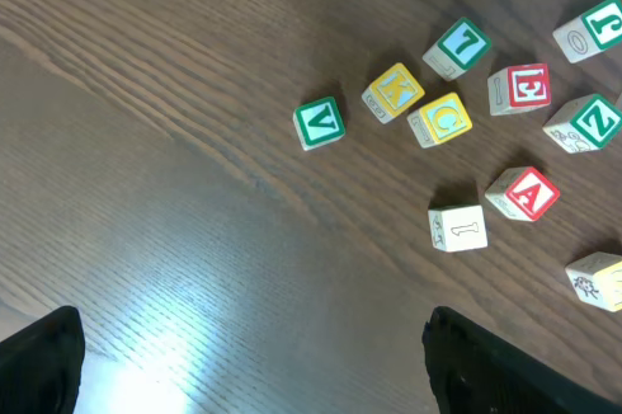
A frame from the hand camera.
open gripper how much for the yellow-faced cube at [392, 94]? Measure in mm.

36 millimeters.

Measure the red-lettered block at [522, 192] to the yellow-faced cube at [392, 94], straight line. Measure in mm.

116 millimeters.

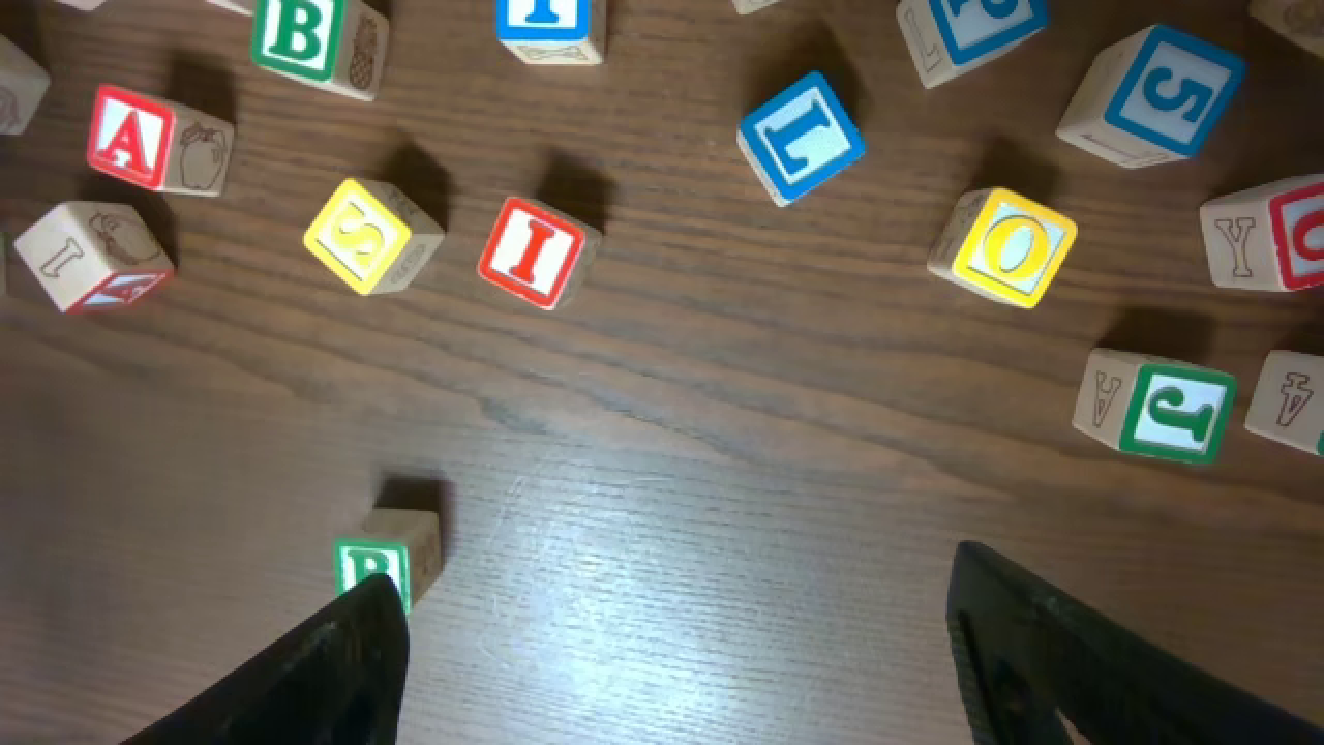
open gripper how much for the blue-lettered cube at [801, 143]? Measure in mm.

33 millimeters.

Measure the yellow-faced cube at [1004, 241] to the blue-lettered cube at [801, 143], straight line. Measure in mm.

71 millimeters.

